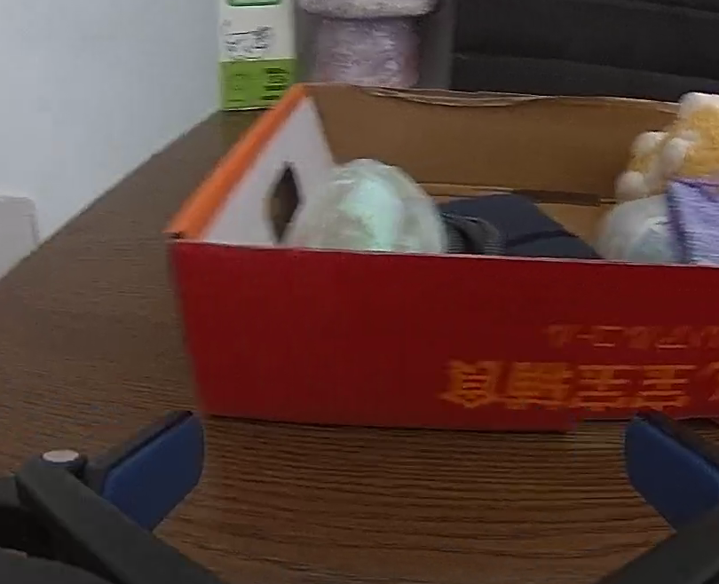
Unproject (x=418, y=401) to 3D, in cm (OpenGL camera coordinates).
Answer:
(1.9, -3.7, -21.9)

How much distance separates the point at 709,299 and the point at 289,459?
0.481 ft

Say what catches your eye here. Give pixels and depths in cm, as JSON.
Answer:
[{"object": "box", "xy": [510, 334], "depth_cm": 20.0}]

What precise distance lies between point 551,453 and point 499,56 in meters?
0.423

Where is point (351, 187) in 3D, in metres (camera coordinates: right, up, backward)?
(-0.003, 0.039, -0.244)

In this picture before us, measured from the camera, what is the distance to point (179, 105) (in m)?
0.744

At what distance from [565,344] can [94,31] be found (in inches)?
28.54

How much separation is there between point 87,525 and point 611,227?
0.869 ft

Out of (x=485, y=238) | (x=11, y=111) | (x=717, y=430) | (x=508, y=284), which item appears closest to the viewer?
(x=508, y=284)

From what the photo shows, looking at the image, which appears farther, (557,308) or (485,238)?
(485,238)

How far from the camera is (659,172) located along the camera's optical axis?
0.315 meters

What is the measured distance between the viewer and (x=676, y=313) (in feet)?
0.626

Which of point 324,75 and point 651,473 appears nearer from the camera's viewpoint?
point 651,473

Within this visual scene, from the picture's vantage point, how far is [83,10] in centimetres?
70.5

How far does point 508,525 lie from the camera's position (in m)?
0.190

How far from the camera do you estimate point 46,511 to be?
8.0 centimetres

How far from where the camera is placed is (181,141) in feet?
1.781

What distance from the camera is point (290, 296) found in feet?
0.660
